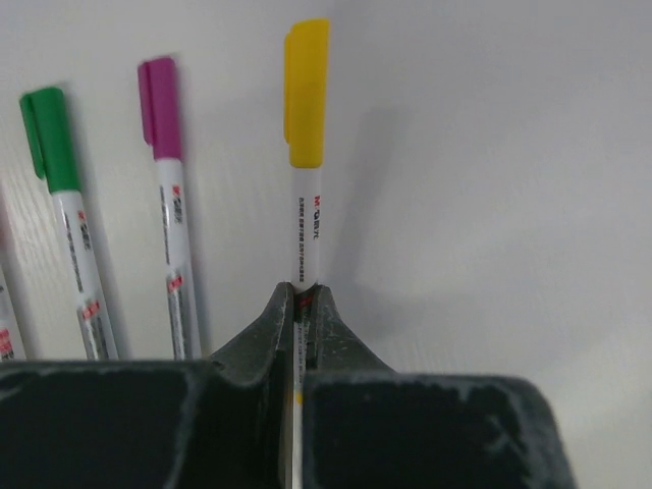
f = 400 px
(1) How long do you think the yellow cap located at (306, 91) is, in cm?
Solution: 4.0 centimetres
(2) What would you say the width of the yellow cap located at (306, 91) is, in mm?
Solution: 12 millimetres
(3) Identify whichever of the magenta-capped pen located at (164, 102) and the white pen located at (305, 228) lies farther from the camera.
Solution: The magenta-capped pen
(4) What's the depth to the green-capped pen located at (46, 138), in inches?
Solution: 5.9 inches
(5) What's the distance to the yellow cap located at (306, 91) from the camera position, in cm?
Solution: 11.4 centimetres
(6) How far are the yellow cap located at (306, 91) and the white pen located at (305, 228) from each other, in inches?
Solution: 1.6 inches
